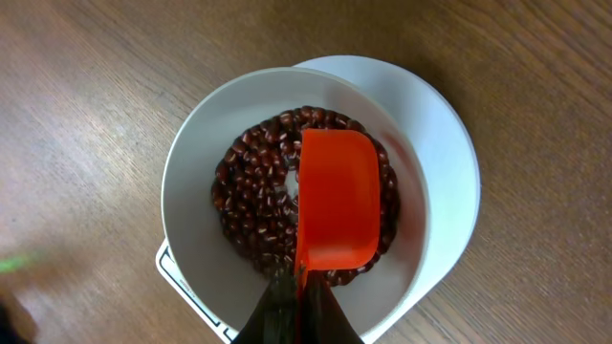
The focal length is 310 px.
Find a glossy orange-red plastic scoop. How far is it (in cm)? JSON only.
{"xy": [338, 220], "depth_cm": 10.7}
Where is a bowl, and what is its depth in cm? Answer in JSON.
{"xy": [269, 91], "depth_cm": 14.0}
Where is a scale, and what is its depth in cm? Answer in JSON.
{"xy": [406, 96], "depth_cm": 15.3}
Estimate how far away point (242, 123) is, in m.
0.16
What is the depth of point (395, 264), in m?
0.14
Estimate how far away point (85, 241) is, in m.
0.29
